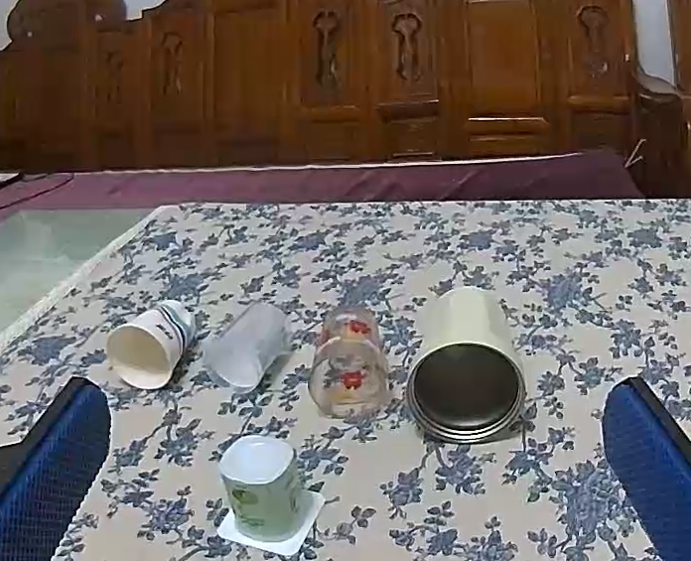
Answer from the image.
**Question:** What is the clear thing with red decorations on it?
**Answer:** It looks like a clear cup or glass with red designs, lying on its side.

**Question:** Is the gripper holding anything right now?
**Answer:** No, nothing

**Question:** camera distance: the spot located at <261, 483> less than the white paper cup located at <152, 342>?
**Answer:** Yep.

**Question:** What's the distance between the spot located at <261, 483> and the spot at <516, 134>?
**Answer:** 51.4 inches.

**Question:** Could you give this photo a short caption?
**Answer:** An assortment of cups sits on a blue floral cloth between two blue gripper fingers.

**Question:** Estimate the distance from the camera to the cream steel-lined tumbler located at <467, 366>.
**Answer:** 19.1 inches.

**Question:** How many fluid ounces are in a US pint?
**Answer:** 16 US fluid ounces

